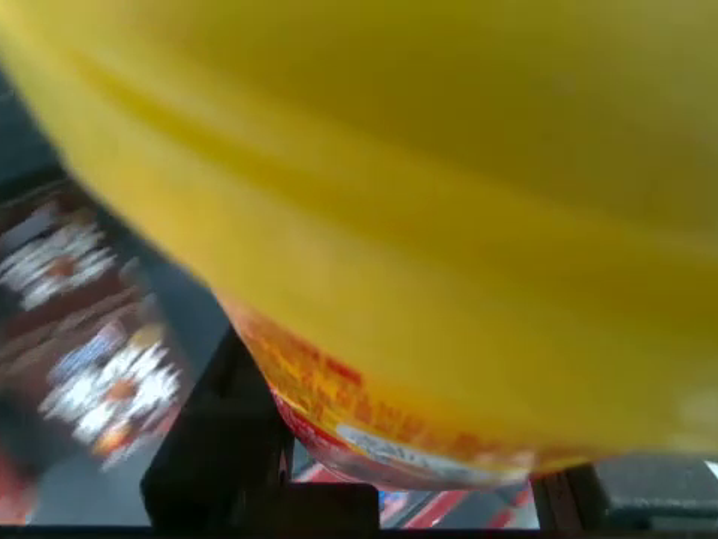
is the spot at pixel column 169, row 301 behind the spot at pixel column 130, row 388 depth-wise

Yes

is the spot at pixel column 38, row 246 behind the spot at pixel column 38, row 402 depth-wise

Yes

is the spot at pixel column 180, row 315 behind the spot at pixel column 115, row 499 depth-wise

Yes

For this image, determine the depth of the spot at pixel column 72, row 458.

36.5cm

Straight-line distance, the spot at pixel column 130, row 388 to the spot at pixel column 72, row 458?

10.7cm

